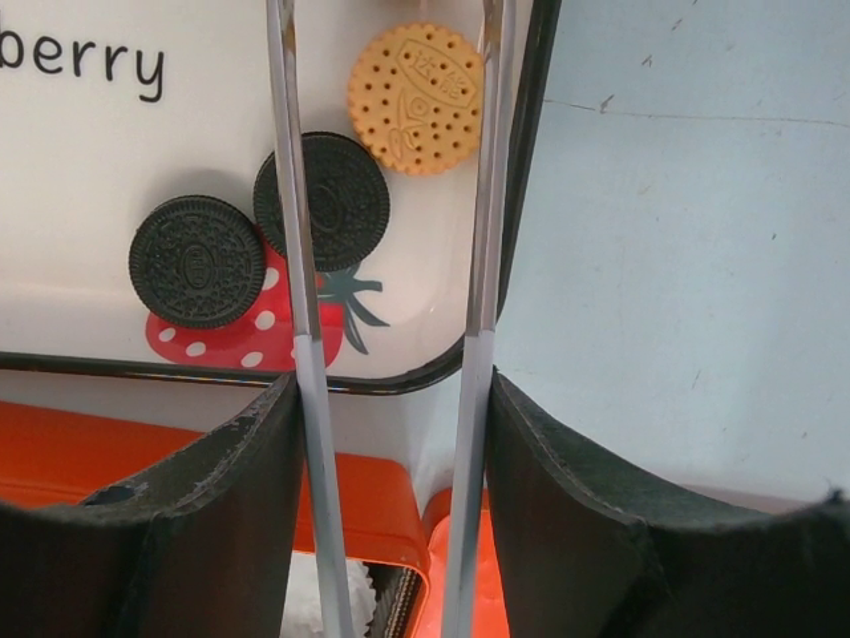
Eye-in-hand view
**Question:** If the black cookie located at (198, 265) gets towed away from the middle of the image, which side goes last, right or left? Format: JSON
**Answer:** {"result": "right"}

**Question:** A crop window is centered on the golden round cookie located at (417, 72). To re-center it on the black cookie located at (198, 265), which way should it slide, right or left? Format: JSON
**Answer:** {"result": "left"}

